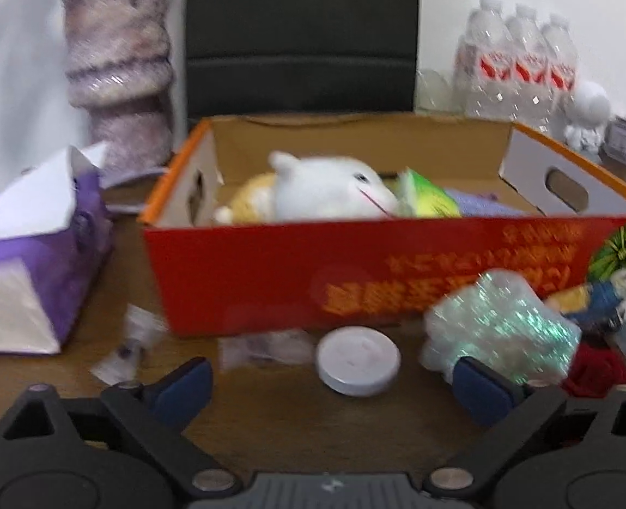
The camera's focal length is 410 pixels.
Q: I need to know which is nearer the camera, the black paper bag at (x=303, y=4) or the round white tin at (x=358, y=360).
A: Closer: the round white tin
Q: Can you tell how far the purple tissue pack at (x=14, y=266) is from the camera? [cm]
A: Around 16.6 centimetres.
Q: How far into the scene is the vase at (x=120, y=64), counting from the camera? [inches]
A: I'd estimate 14.2 inches.
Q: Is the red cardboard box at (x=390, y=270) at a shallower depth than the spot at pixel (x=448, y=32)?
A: Yes.
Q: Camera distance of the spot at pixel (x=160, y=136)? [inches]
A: The camera is 17.7 inches from the spot at pixel (x=160, y=136).
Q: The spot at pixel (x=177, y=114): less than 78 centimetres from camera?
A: Yes.
